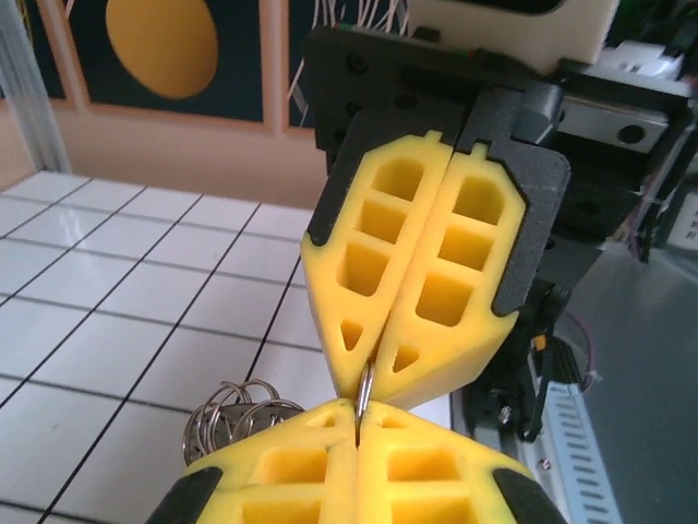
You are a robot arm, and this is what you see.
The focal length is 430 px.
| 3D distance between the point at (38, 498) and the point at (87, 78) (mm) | 651 |
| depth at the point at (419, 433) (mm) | 74 |
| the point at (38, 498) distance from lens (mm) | 319 |
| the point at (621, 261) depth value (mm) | 643 |
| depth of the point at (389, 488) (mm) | 60 |
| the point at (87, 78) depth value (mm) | 708 |
